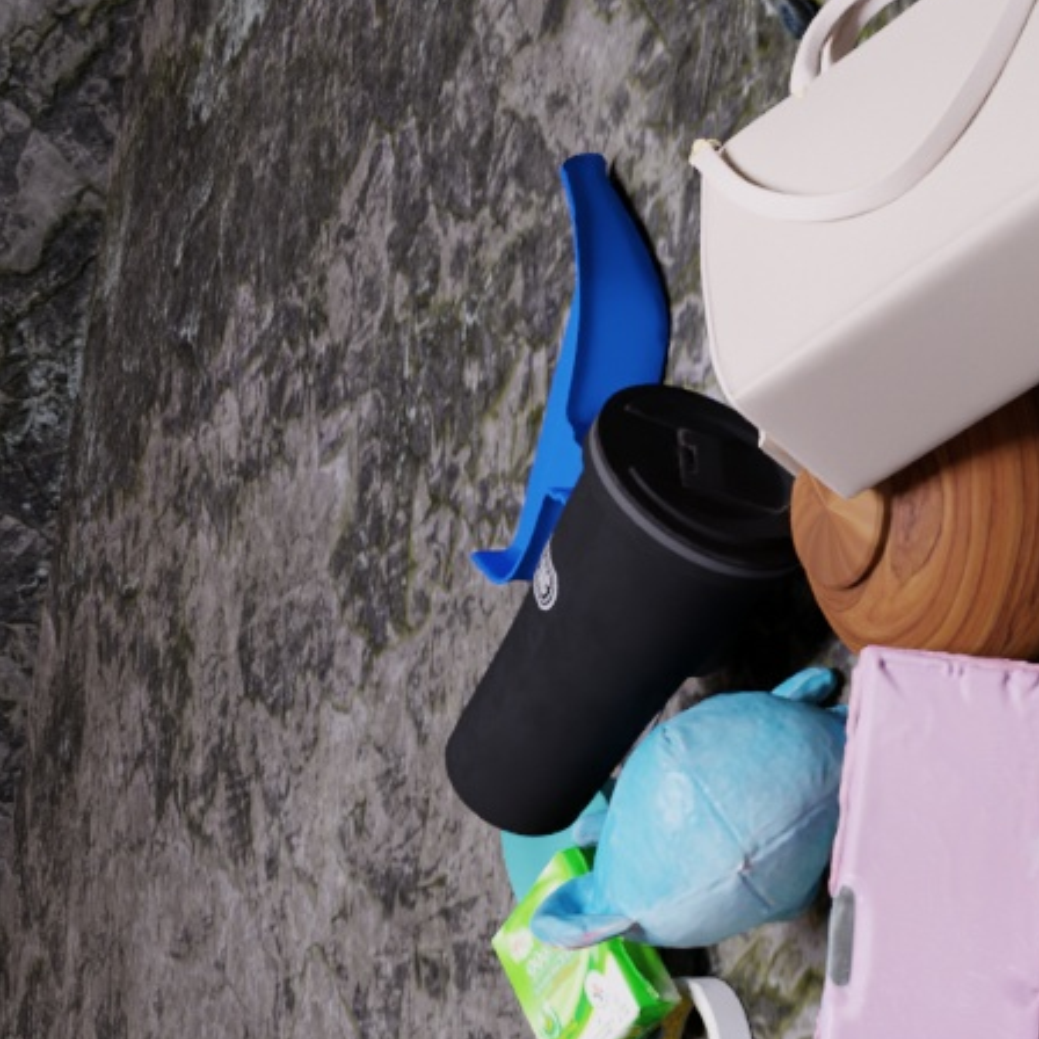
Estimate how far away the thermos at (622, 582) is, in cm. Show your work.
Edge pixels: (731, 407), (534, 836)
Actual size across the view ≈ 21.0 cm
Apparent size = √((731 - 534)² + (836 - 407)²) = 472 px
Focal length ≈ 2130 px
Depth = focal length · actual size / apparent size = 2130 · 21.0 / 472 = 94.8 cm
